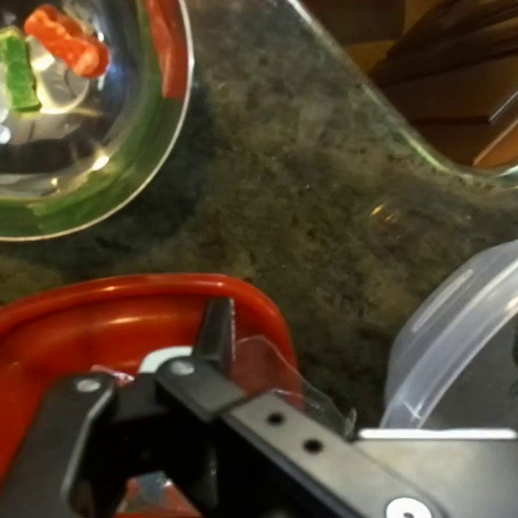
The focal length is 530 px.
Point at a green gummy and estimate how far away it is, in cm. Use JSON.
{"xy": [18, 70], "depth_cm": 21.3}
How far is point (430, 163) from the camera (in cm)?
25.5
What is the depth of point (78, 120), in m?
0.210
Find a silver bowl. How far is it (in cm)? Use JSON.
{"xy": [2, 155], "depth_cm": 19.1}
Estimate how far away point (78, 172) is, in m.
0.193
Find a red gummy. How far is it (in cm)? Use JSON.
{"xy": [69, 42], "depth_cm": 21.4}
